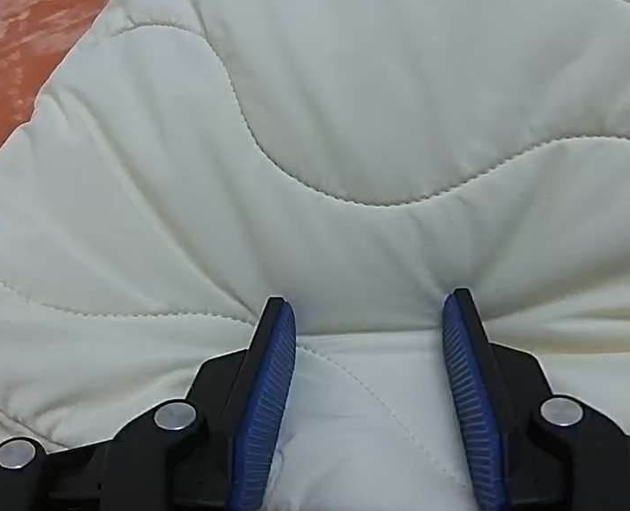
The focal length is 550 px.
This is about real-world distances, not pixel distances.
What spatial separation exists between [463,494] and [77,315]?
88 millimetres

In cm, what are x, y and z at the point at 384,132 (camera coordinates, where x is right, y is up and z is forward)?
(1.5, 2.7, 12.0)

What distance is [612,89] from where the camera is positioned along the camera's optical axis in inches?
4.08

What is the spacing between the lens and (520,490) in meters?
0.065

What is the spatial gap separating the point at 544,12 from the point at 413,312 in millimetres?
76

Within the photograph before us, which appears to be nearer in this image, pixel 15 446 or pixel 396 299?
pixel 15 446

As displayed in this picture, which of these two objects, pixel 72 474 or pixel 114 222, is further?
pixel 114 222

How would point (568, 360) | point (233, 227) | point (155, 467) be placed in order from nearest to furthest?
point (155, 467) → point (568, 360) → point (233, 227)

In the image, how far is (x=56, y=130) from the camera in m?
0.136

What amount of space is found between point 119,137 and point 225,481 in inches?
3.73

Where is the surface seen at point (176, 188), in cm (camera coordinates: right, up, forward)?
(-3.3, 1.5, 12.7)

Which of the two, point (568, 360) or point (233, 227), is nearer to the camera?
point (568, 360)

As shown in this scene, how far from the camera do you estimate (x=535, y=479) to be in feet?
0.217

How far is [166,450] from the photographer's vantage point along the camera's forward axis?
7.2 cm

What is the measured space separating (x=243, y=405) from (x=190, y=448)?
0.012m

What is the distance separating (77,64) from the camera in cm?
14.8

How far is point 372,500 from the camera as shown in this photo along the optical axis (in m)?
0.085

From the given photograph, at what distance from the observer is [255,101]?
12.9 centimetres

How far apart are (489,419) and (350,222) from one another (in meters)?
0.056

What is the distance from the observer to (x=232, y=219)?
124mm

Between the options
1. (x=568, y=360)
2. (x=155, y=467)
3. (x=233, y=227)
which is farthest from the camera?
(x=233, y=227)

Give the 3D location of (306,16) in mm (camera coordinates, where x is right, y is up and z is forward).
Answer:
(-3, 61, 130)
